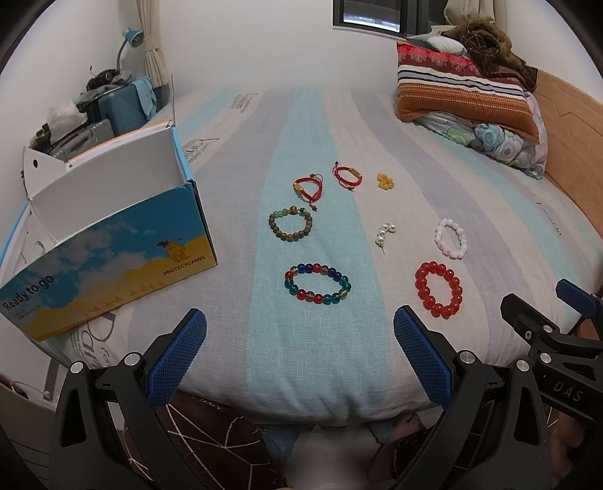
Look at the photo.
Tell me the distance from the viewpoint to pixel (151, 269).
Seen from the camera, pixel (151, 269) lies at a depth of 0.215 metres.
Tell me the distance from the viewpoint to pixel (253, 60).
Seen from the camera, pixel (253, 60) lies at a depth of 0.939 metres.
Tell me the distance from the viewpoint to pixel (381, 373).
Seen from the camera, pixel (381, 373) lies at a depth of 0.192 metres.
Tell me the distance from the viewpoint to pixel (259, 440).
Seen from the camera, pixel (259, 440) lies at a depth of 0.222 metres.
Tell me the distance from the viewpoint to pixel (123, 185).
Seen from the camera, pixel (123, 185) lies at a depth of 0.319 metres.
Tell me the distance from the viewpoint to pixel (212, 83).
Seen from the camera, pixel (212, 83) lies at a depth of 1.017 metres.
